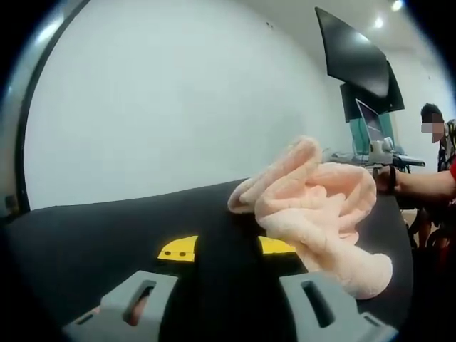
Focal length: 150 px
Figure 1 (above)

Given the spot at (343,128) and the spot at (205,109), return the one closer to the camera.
the spot at (205,109)
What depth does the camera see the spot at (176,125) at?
56.4 cm
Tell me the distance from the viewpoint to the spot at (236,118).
71.5 cm
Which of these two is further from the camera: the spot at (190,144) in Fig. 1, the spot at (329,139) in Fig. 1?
the spot at (329,139) in Fig. 1
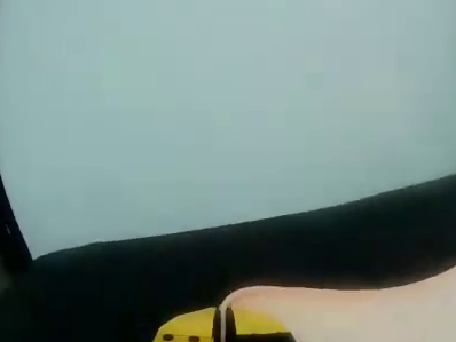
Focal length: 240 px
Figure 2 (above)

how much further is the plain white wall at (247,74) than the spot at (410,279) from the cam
17.5 cm
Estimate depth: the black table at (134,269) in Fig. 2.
29.7 cm
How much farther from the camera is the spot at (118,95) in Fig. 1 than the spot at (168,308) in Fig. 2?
18.5 cm
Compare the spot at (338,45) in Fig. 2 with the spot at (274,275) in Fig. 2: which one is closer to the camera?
the spot at (274,275) in Fig. 2
